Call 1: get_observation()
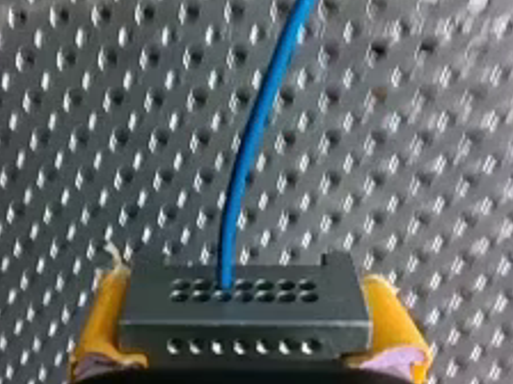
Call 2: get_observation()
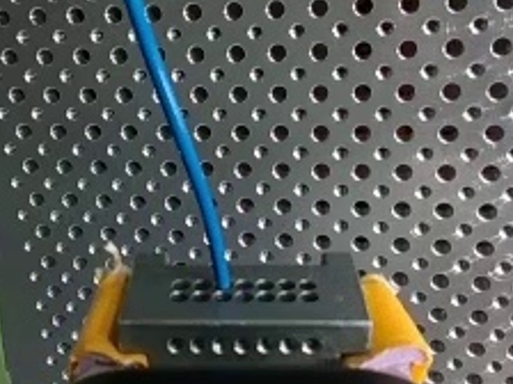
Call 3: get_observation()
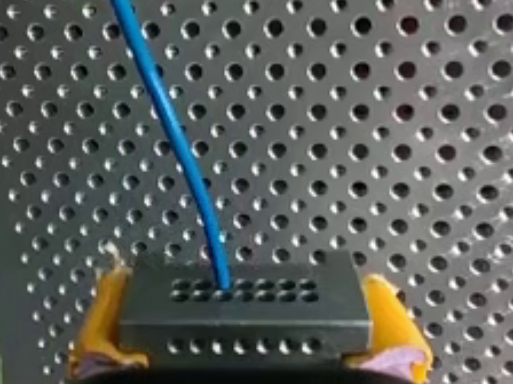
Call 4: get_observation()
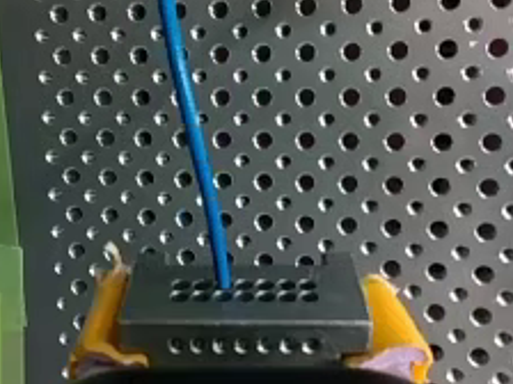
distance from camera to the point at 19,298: 371 mm
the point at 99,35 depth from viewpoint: 330 mm
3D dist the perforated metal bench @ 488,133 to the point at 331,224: 80 mm
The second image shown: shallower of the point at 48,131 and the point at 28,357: the point at 48,131
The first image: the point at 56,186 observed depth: 340 mm
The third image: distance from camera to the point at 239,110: 344 mm
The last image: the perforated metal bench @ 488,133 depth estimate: 303 mm
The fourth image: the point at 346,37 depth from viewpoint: 306 mm
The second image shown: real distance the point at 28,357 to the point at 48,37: 207 mm
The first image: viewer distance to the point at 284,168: 319 mm
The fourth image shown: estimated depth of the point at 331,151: 318 mm
